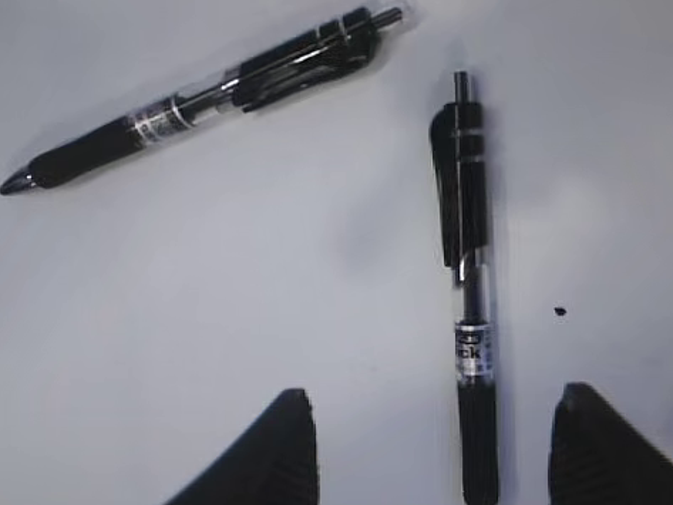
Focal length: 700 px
- the pen at (326,53) in-plane TCP correction (mm): left by 28; up by 43
